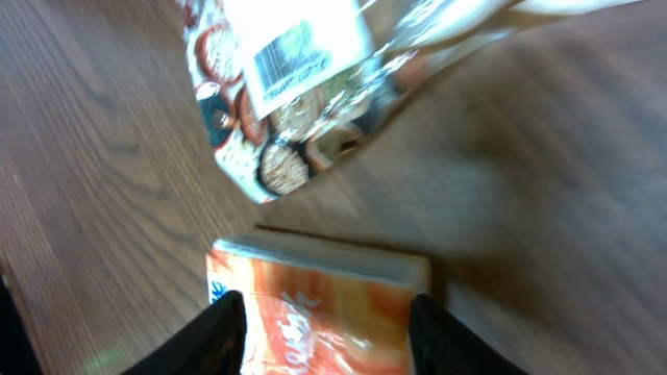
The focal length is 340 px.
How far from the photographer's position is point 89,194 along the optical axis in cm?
20.5

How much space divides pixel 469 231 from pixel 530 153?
2.9cm

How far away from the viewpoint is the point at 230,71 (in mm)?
106

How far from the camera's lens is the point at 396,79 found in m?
0.092

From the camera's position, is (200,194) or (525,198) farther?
(200,194)

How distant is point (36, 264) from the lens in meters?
0.242

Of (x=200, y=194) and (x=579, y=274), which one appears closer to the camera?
(x=579, y=274)

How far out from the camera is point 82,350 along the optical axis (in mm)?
221

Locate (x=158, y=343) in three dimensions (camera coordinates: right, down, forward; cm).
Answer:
(-9.4, 8.6, 18.4)

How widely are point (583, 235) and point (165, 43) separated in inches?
7.38

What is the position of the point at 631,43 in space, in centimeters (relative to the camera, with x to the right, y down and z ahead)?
(7.7, -3.7, 8.6)

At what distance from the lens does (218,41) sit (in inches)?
4.24

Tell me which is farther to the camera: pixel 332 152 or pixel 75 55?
pixel 75 55

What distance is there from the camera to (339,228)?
12.8 cm

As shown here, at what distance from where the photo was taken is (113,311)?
20.2 cm

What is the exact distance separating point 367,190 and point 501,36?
6.3 cm

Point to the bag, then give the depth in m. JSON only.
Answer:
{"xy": [302, 63], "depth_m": 0.093}

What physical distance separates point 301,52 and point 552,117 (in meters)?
0.073
